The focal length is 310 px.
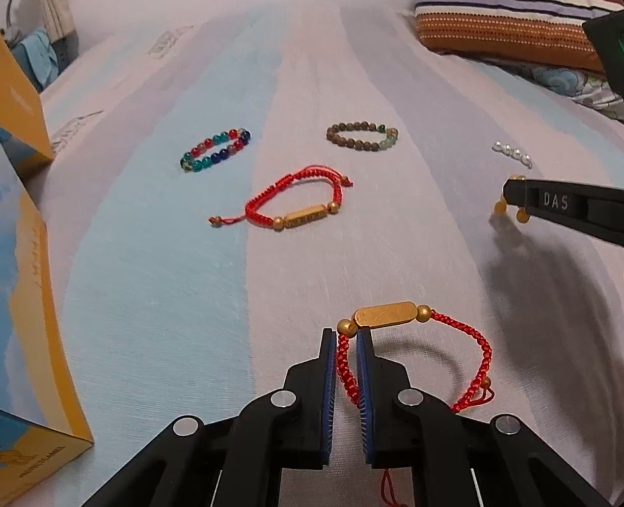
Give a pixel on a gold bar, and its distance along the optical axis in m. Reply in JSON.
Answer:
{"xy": [388, 314], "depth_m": 0.129}

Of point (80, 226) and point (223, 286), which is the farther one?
point (80, 226)

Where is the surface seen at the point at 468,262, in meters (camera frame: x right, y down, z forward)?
(0.104, 0.006, 0.191)

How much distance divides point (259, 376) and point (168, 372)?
0.174ft

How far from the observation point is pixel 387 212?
221mm

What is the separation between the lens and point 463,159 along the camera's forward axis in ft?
0.894

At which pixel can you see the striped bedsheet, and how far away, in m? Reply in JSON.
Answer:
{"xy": [143, 287], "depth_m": 0.185}

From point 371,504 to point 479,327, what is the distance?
0.380ft

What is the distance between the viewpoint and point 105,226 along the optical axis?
22.3 cm

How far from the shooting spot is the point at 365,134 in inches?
11.69

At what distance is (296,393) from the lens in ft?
0.266

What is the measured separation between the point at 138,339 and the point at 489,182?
304 millimetres

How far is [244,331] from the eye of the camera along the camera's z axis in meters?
0.166

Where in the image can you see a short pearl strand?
(513, 152)

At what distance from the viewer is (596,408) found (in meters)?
0.117

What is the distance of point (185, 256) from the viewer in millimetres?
200

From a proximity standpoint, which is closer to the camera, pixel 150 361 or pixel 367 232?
pixel 150 361

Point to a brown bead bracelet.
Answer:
(362, 137)

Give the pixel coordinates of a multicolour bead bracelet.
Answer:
[215,150]

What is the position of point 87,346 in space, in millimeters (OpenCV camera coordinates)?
(-148, 57, 159)

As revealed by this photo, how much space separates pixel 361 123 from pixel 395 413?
0.291 metres

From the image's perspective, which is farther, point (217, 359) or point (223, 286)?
point (223, 286)
